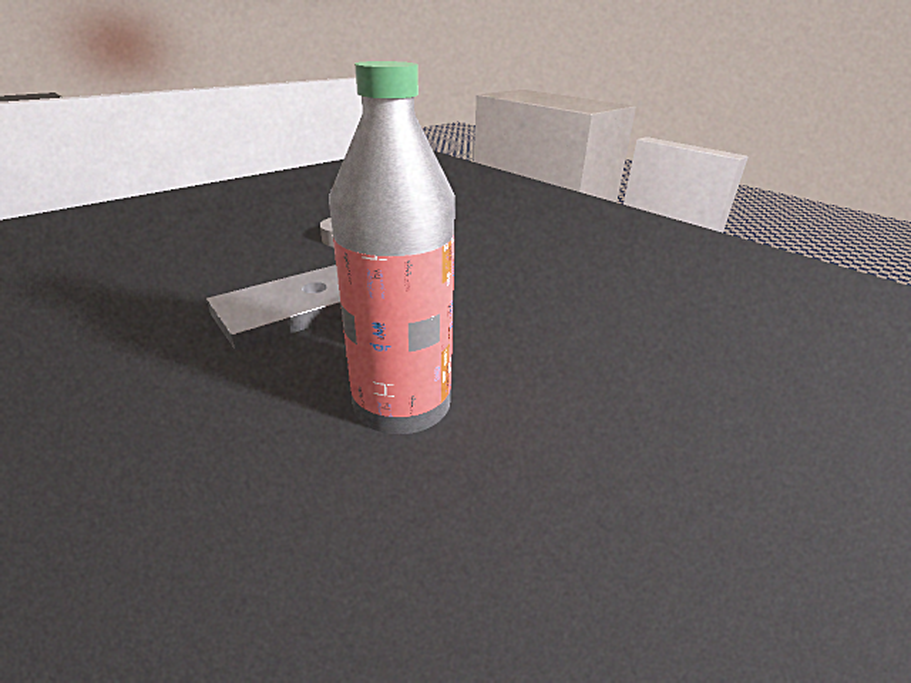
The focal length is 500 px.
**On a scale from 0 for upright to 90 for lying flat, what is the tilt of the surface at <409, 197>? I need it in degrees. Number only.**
27

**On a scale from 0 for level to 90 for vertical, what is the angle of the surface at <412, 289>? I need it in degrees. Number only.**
90

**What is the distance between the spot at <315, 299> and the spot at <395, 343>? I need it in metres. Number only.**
0.182

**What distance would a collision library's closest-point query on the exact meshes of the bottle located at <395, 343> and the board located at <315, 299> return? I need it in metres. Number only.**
0.094

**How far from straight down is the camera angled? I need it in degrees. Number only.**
57

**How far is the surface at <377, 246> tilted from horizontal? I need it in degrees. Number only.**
90

